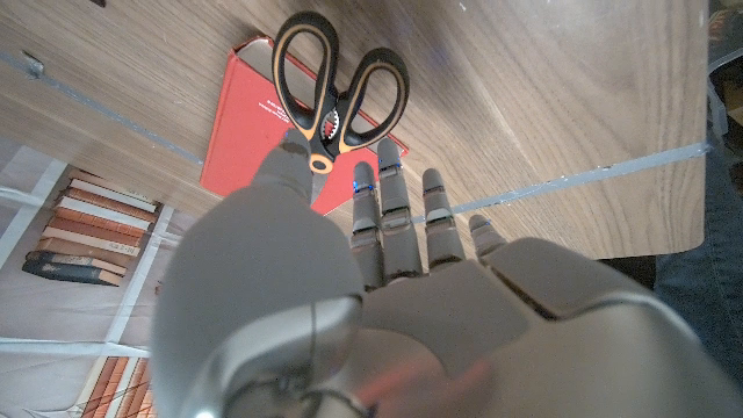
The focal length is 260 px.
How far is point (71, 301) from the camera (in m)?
0.438
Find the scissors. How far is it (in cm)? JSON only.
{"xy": [320, 122], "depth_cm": 19.7}
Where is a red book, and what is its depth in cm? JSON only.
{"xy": [251, 122], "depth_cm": 23.8}
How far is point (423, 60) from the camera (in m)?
0.192
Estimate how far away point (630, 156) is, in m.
0.229
